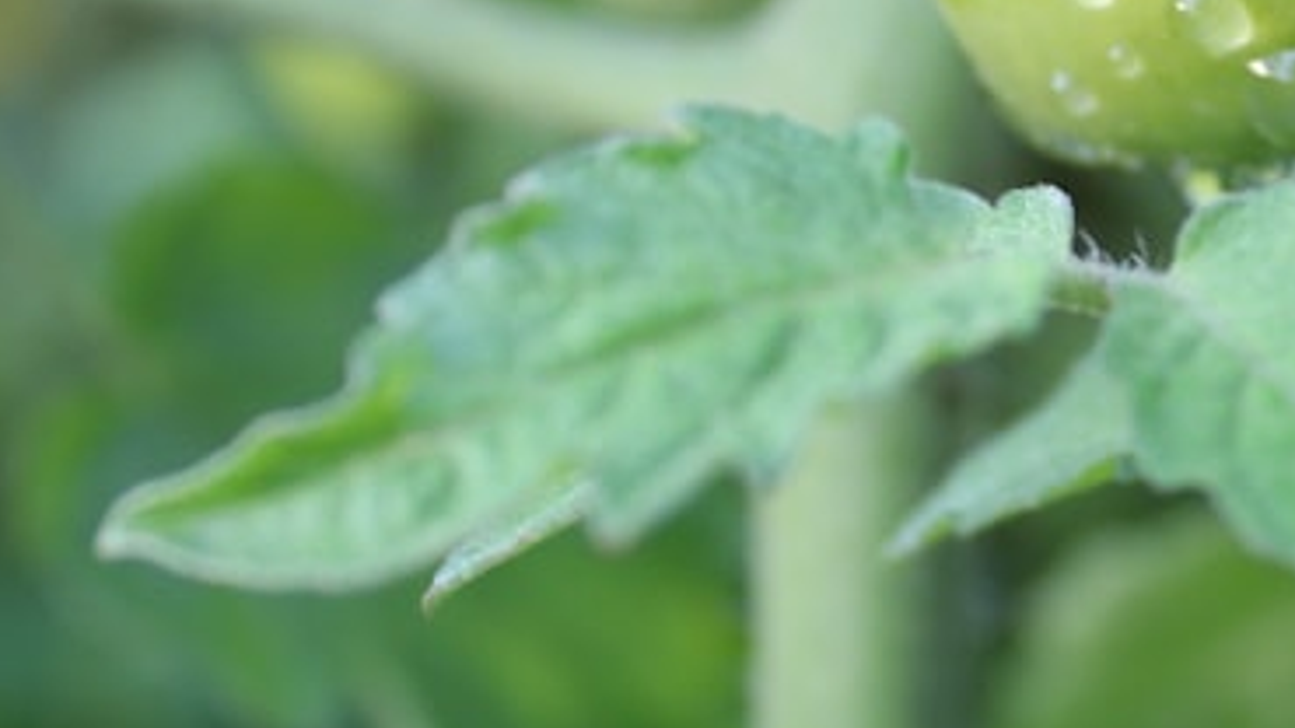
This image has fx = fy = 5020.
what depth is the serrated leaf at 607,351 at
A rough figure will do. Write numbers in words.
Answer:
eight inches
